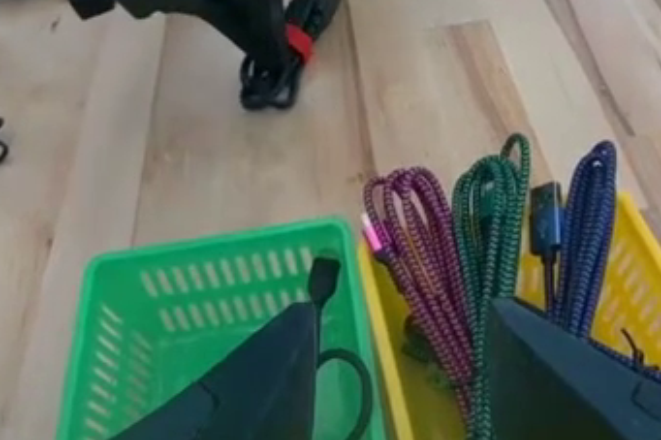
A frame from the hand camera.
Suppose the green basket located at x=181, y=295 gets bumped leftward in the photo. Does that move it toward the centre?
No.
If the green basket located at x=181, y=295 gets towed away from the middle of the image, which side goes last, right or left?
Right.
